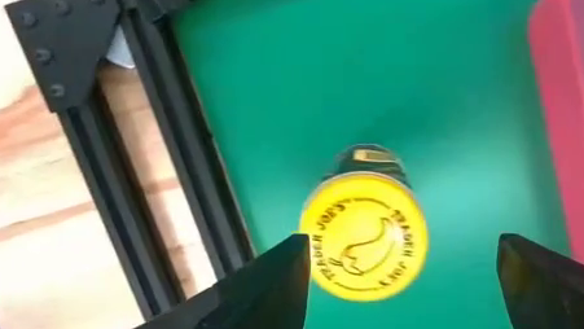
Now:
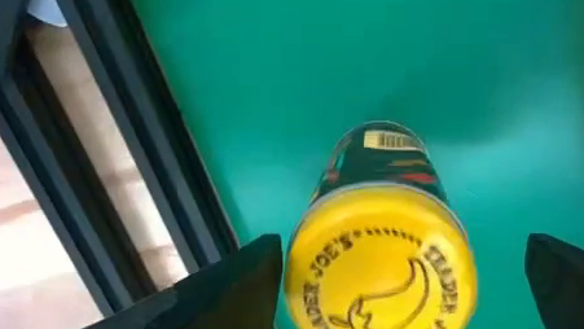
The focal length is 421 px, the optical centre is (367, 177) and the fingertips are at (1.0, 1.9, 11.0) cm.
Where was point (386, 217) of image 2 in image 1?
[367, 191]
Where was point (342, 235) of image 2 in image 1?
[338, 202]
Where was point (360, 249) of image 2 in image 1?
[350, 211]
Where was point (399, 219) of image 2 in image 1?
[375, 193]
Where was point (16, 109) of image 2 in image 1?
[87, 128]
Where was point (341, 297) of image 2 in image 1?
[336, 244]
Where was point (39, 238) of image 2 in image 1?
[89, 235]
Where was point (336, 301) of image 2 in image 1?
[333, 247]
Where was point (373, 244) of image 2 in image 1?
[358, 208]
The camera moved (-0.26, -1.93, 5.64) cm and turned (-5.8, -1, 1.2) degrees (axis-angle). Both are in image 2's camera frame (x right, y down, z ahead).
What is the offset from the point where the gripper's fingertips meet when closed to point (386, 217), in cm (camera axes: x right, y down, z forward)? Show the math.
Match in image 1: (367, 191)
Lens distortion: small
With the camera's turn undone = (367, 191) rotated by (5.8, 1, -1.2) degrees = (374, 148)
Disparity in y = 148 - 217 = -69 px
Pixels from centre = 148 - 177 = -29 px
Depth = (focal length · move down - pixels from centre · move ahead) / disparity = (421 · (-1.93) - (-29) · 5.64) / (-69) = (-812.53 - (-163.56)) / (-69) = -648.97 / (-69) = 9.4 cm
Right of the camera = (x - centre x) · depth / focal length = (386 - 367) · 9.4 / 421 = 0.4 cm
Down from the camera = (y - centre y) · depth / focal length = (217 - 177) · 9.4 / 421 = 0.9 cm
Offset = (right, down, depth) - fingertips = (0.4, 0.9, 9.4) - (1.0, 1.9, 11.0) = (-0.6, -1.0, -1.6) cm
Would the fingertips close on that exact spot? maybe
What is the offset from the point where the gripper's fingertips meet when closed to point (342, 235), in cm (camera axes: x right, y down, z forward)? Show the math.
Match in image 1: (338, 202)
Lens distortion: small
With the camera's turn undone = (338, 202) rotated by (5.8, 1, -1.2) degrees = (345, 160)
Disparity in y = 160 - 235 = -75 px
Pixels from centre = 160 - 177 = -17 px
Depth = (focal length · move down - pixels from centre · move ahead) / disparity = (421 · (-1.93) - (-17) · 5.64) / (-75) = (-812.53 - (-95.88)) / (-75) = -716.65 / (-75) = 9.6 cm
Right of the camera = (x - centre x) · depth / focal length = (342 - 367) · 9.6 / 421 = -0.6 cm
Down from the camera = (y - centre y) · depth / focal length = (235 - 177) · 9.6 / 421 = 1.3 cm
Offset = (right, down, depth) - fingertips = (-0.6, 1.3, 9.6) - (1.0, 1.9, 11.0) = (-1.6, -0.6, -1.4) cm
Would the fingertips close on that exact spot? maybe
